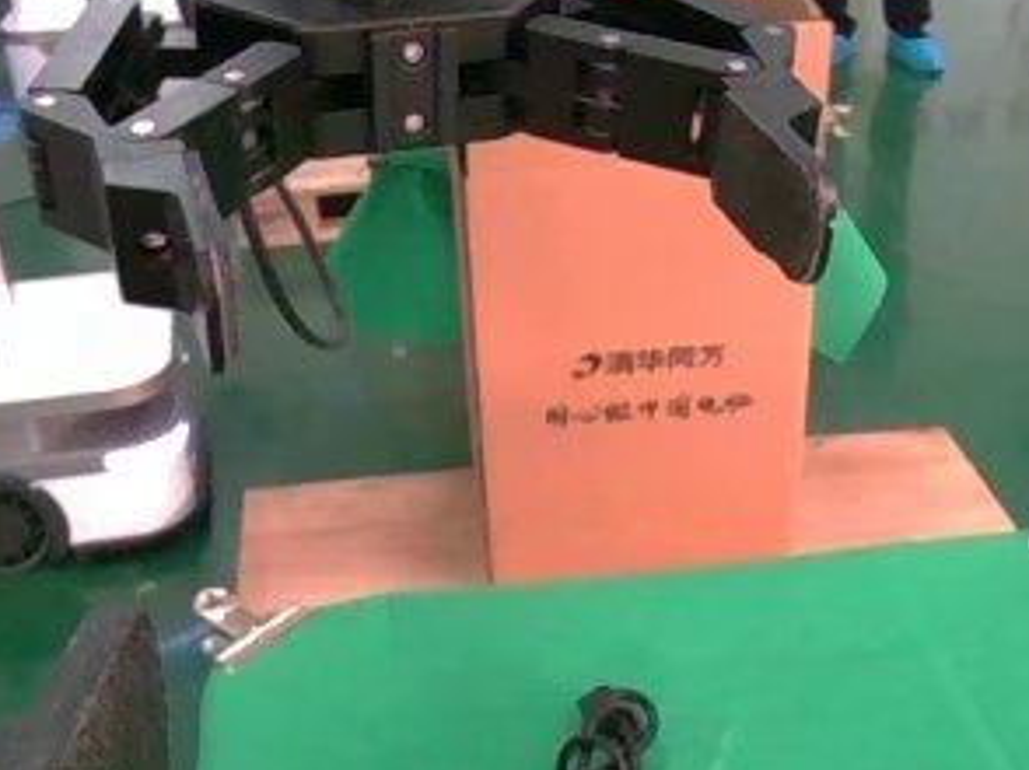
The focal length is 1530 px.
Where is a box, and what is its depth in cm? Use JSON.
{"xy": [642, 320], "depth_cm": 167.7}
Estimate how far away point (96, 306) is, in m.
2.225
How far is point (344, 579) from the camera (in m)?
2.066
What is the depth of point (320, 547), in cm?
213.7
